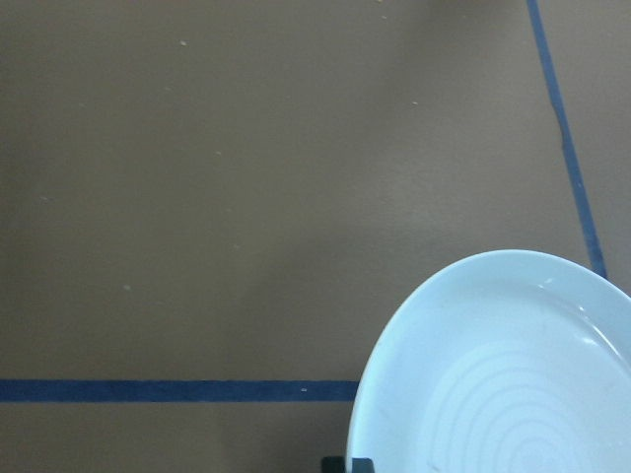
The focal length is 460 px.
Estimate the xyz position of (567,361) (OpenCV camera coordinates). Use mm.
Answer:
(119, 58, 216)

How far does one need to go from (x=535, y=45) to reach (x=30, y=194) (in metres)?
0.348

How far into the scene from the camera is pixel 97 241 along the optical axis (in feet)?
0.743

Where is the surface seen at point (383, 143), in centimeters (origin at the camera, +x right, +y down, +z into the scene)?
(4.1, -5.9, 28.1)

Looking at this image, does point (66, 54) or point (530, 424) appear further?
point (66, 54)

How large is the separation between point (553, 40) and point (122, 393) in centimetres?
37.2

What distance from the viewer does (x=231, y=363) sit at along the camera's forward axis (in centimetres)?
21.8

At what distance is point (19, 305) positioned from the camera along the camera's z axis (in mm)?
210

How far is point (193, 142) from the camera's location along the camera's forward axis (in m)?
0.256

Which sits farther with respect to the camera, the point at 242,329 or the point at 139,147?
the point at 139,147

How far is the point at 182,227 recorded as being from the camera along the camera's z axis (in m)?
0.237

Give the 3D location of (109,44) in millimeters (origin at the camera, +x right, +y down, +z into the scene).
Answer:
(-122, -115, 270)

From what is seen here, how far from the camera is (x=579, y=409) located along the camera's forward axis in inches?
8.30

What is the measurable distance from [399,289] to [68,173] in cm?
18.4

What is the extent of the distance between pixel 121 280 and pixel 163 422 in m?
0.069

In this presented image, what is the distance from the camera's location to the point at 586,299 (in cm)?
21.9

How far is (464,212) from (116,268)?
7.69 inches

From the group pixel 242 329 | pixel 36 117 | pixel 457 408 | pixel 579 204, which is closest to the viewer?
pixel 457 408

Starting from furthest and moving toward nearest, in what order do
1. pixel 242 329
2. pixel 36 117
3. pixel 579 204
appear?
pixel 579 204
pixel 36 117
pixel 242 329

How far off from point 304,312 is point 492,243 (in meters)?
0.122

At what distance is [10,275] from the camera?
214 millimetres

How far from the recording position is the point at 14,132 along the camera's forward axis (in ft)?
0.787

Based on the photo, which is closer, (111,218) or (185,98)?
(111,218)
